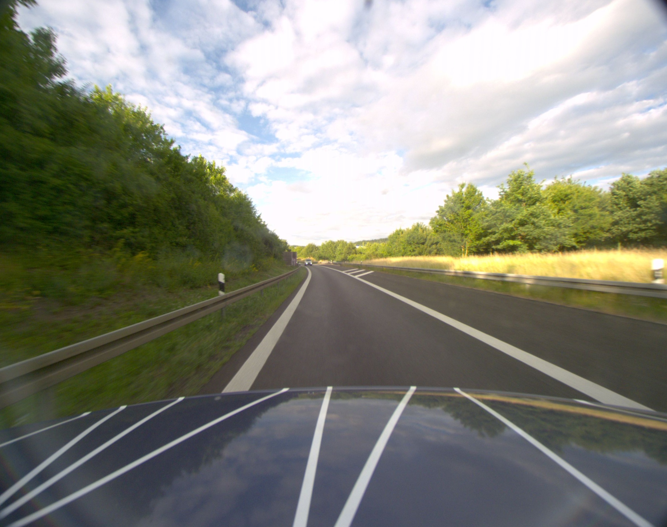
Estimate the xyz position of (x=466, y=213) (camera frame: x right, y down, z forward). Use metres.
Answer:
(13.41, -5.05, 25.10)

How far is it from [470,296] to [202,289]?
1110 centimetres

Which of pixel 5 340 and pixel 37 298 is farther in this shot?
pixel 37 298

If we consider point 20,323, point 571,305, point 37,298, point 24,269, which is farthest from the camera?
point 571,305

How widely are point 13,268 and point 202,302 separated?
4399mm

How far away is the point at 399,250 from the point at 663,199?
31.8 metres

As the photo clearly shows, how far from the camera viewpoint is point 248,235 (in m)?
20.2

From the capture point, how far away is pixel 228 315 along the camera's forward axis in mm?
7270

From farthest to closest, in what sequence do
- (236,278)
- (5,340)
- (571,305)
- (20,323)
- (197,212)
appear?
(236,278), (197,212), (571,305), (20,323), (5,340)

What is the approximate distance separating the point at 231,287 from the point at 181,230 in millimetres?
3618

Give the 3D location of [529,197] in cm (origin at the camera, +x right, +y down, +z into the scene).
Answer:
(1602, -541, 2043)

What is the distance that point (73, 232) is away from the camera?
714 centimetres

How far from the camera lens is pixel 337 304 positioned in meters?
9.28

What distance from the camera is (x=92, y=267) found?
250 inches

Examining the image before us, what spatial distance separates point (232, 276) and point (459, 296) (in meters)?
12.2

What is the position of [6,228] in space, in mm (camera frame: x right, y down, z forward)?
(-7652, -803, 5664)

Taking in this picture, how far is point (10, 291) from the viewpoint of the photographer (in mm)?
4370

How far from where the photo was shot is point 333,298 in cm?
1045

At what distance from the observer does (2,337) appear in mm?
3944

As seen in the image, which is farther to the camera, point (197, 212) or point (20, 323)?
point (197, 212)

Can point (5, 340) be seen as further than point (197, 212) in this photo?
No

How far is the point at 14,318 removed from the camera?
369cm

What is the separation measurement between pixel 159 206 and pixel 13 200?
388cm
